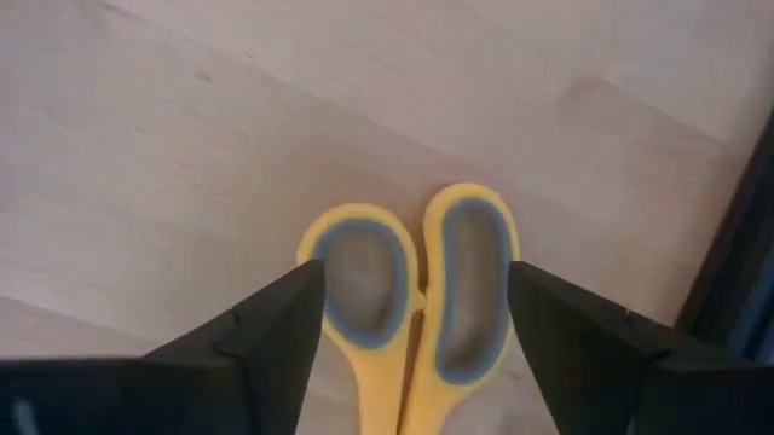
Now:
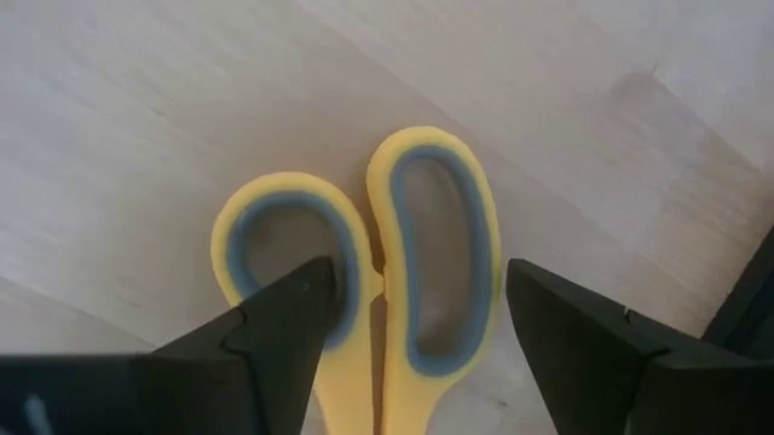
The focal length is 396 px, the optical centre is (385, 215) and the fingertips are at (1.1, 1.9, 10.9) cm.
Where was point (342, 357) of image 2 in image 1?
[379, 365]
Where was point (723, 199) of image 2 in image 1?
[685, 170]
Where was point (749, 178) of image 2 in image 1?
[704, 147]
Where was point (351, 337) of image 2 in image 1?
[389, 348]
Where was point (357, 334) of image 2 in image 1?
[395, 345]
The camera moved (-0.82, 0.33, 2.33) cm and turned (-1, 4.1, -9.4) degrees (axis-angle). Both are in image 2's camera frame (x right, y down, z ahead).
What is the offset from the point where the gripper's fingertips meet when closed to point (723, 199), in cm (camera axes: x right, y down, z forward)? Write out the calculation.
In image 1: (685, 170)
Lens distortion: small
Corrected for the turn = (685, 170) rotated by (1, -4.1, 9.4) degrees = (647, 210)
Disparity in x = 647 - 723 = -76 px
Pixels from centre = 647 - 385 = 262 px
Depth = (focal length × move right - pixels from centre × move ahead) / disparity = (396 × (-0.82) - 262 × 2.33) / (-76) = (-324.72 - 610.46) / (-76) = -935.18 / (-76) = 12.3 cm
Right of the camera ≈ 10.7 cm
Down from the camera ≈ -0.5 cm
Offset = (right, down, depth) - fingertips = (10.7, -0.5, 12.3) - (1.1, 1.9, 10.9) = (9.6, -2.4, 1.4) cm
Is that point where the fingertips would close? no
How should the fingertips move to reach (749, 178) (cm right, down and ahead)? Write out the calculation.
In image 1: (704, 147)
Lens distortion: small
Corrected for the turn = (704, 147) rotated by (1, -4.1, 9.4) degrees = (667, 192)
Disparity in x = 667 - 749 = -82 px
Pixels from centre = 667 - 385 = 282 px
Depth = (focal length × move right - pixels from centre × move ahead) / disparity = (396 × (-0.82) - 282 × 2.33) / (-82) = (-324.72 - 657.06) / (-82) = -981.78 / (-82) = 12.0 cm
Right of the camera ≈ 11.2 cm
Down from the camera ≈ -1.1 cm
Offset = (right, down, depth) - fingertips = (11.2, -1.1, 12.0) - (1.1, 1.9, 10.9) = (10.1, -3.0, 1.1) cm
Is that point where the fingertips would close? no
